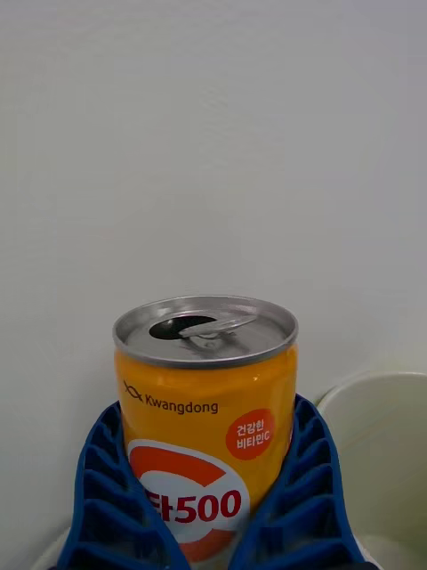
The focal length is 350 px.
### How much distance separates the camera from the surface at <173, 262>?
19.9 centimeters

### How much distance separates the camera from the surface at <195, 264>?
20.6 centimeters

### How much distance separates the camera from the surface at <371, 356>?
32.8 centimeters

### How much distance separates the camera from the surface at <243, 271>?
22.5 centimeters

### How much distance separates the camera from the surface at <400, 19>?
22.8 centimeters

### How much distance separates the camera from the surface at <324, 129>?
22.4 centimeters

